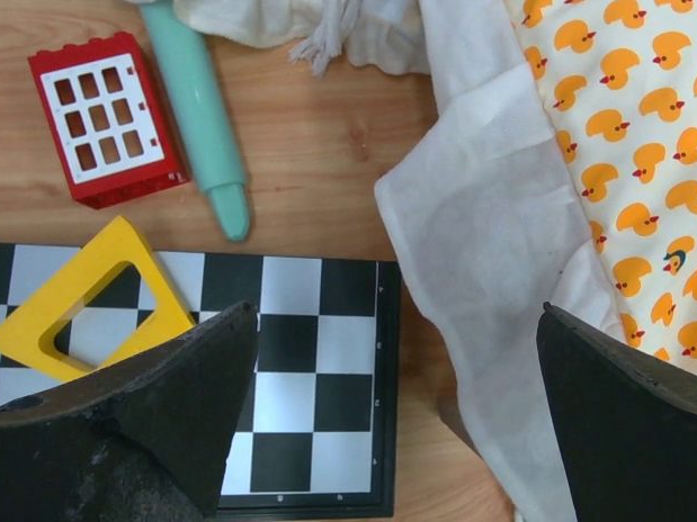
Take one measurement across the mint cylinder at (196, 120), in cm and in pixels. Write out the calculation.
True span ≈ 3.1 cm
Endpoints: (178, 126), (225, 111)
Apparent span = √((225 − 178)² + (126 − 111)²) = 49 px
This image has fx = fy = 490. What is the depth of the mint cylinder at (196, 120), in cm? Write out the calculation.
Distance from the camera = focal length × true span ÷ apparent span = 490 × 3.1 ÷ 49 = 31.0 cm
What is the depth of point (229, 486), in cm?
28.3
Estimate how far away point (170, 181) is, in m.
0.33
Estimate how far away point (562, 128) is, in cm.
21.3
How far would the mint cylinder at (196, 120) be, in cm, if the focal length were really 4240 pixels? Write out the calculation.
Distance from the camera = focal length × true span ÷ apparent span = 4240 × 3.1 ÷ 49 = 268.2 cm
